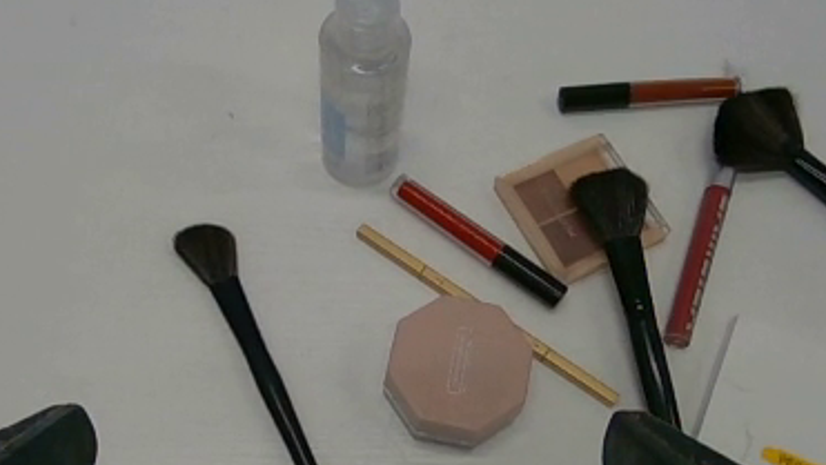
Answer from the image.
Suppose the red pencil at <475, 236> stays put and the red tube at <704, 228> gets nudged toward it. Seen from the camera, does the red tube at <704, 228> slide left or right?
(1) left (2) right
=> 1
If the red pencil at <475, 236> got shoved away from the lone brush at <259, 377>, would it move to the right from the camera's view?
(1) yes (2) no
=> 1
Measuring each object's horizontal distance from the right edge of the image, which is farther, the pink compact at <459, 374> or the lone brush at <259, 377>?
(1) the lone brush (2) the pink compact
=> 1
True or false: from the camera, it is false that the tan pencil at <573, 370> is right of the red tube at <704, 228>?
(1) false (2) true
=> 2
